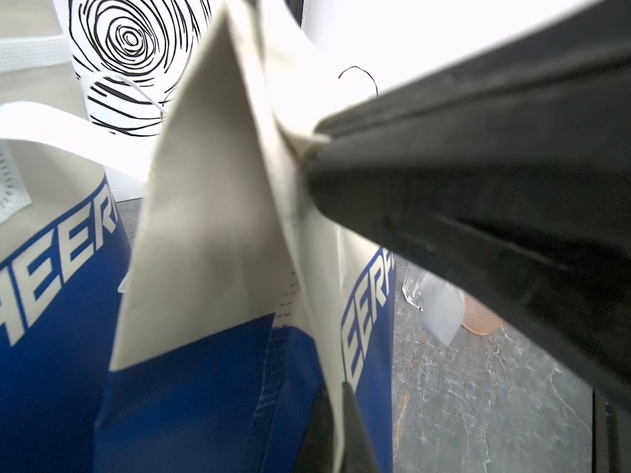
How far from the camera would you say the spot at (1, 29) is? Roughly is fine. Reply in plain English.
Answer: 108 mm, roughly.
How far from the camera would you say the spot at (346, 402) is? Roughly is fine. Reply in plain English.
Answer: 81 mm, roughly.
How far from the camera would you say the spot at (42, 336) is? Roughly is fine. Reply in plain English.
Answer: 135 mm, roughly.
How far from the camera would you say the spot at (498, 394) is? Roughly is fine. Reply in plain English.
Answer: 319 mm, roughly.
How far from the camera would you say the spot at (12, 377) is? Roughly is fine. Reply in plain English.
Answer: 121 mm, roughly.
